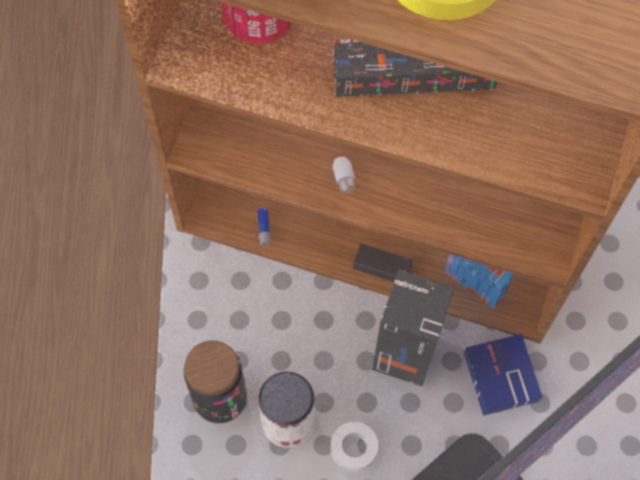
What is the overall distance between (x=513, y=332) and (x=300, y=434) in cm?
31.6

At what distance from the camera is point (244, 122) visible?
4.707ft

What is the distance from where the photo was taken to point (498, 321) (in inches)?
60.94

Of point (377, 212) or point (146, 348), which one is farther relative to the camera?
point (146, 348)

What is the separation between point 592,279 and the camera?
158.1 cm

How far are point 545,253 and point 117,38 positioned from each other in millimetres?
1701

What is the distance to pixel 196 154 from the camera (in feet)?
4.651

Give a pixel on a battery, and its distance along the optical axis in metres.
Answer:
(264, 227), 1.581 metres

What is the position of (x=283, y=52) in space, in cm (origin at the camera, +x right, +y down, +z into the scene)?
(-3.8, -19.7, 124.4)

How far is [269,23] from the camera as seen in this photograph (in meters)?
1.210

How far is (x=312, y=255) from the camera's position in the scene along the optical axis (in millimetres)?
1581

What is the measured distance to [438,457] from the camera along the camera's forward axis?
147.8 centimetres

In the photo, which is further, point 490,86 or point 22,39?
point 22,39

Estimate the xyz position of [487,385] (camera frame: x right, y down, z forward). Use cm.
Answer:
(21.1, 18.4, 149.6)

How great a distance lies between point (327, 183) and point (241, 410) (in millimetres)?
315

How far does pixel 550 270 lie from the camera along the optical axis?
136.4 cm

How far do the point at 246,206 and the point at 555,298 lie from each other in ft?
1.444

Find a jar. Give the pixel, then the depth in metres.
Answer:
[215, 381], 1.375 metres

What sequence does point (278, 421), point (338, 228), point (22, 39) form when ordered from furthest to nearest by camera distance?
point (22, 39) → point (338, 228) → point (278, 421)
